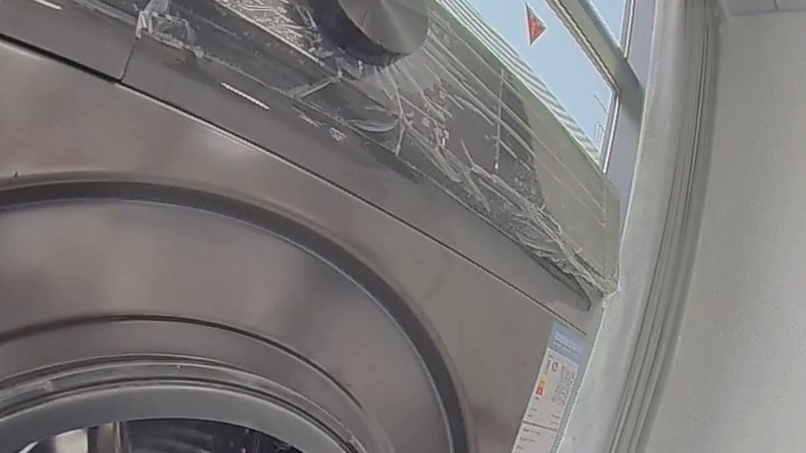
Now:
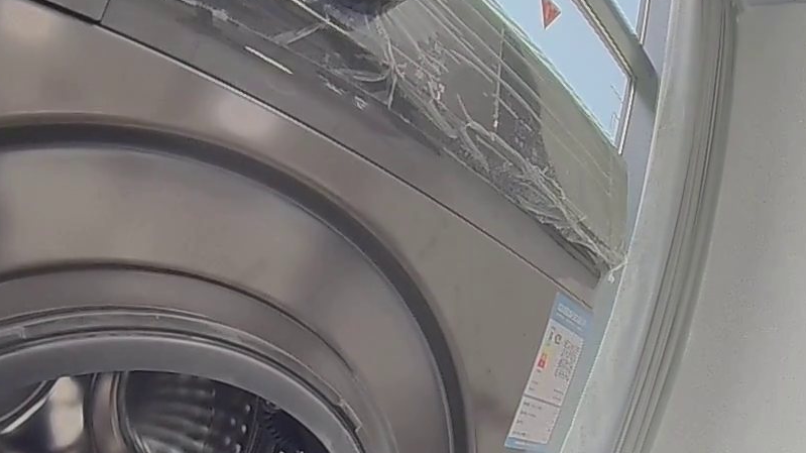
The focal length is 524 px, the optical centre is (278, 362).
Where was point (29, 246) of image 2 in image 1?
[53, 301]
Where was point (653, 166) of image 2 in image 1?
[639, 178]
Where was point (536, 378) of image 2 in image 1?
[533, 405]
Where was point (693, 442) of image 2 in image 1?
[683, 449]
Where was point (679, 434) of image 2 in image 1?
[669, 441]
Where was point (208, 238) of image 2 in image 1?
[225, 288]
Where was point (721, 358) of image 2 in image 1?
[709, 366]
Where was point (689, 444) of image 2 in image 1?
[679, 451]
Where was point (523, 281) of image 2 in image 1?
[521, 314]
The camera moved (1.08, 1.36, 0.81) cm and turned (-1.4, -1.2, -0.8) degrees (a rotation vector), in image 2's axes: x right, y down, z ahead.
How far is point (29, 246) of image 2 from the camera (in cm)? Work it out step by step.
In image 1: (53, 301)
Lens distortion: too large to triangulate
Estimated depth ≈ 17.0 cm
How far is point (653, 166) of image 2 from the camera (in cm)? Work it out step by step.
In image 1: (639, 178)
Lens distortion: too large to triangulate
Estimated depth ≈ 152.9 cm
